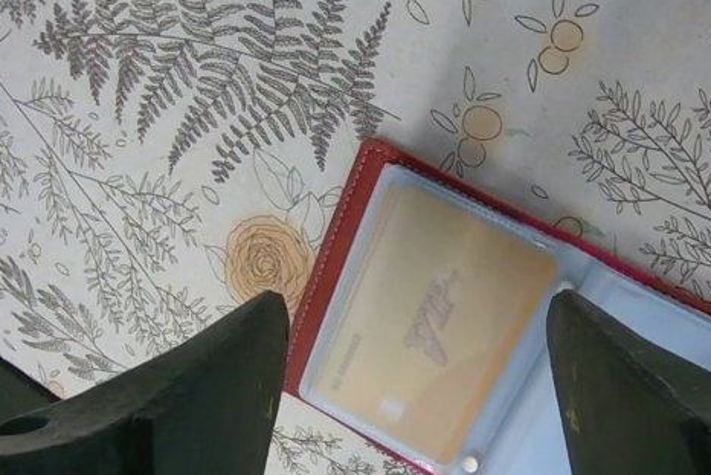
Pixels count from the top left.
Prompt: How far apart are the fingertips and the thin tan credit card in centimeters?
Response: 6

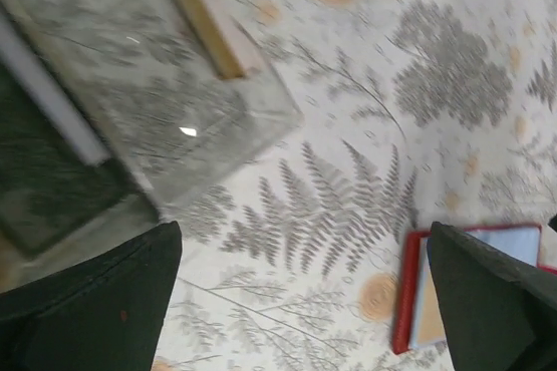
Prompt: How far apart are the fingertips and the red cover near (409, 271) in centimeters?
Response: 22

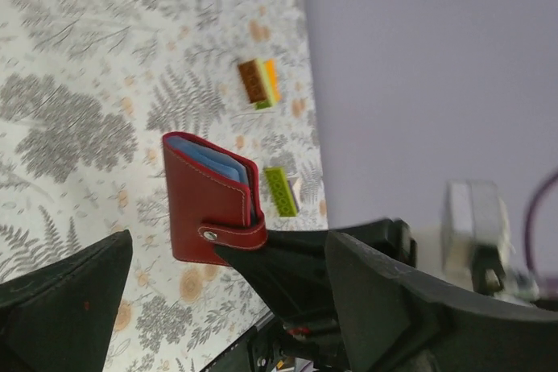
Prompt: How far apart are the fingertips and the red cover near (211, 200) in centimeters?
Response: 8

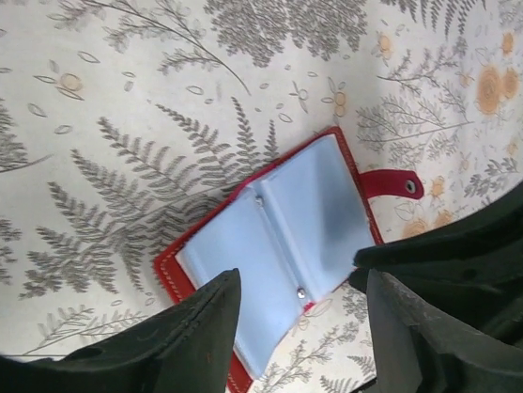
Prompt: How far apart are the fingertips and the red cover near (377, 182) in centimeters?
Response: 16

